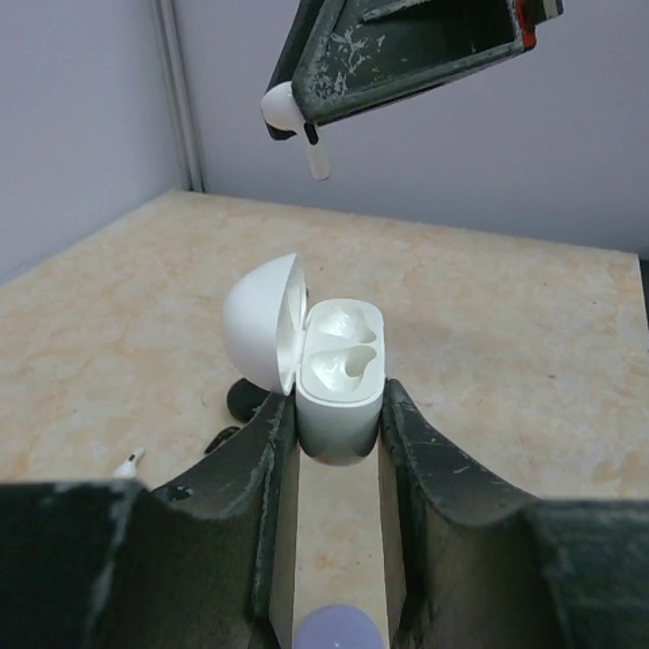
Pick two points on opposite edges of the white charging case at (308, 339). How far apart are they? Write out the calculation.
Real span ≈ 4.6 cm
Endpoints: (251, 270), (378, 425)
Span in the image = √((378 - 251)² + (425 - 270)²) = 200 px
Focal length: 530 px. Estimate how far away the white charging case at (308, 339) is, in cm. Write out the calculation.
Distance = focal length × real span / span in the image = 530 × 4.6 / 200 = 12.2 cm
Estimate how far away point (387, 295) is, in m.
0.59
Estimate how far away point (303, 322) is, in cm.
13.4
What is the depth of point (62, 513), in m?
0.03
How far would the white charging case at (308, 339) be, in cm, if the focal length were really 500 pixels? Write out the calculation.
Distance = focal length × real span / span in the image = 500 × 4.6 / 200 = 11.5 cm
